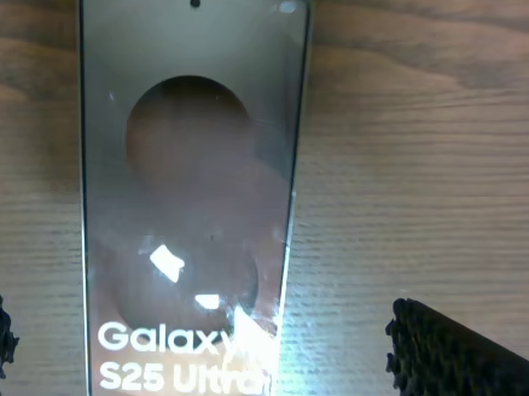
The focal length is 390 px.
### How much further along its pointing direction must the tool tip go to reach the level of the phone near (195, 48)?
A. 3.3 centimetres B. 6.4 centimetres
B

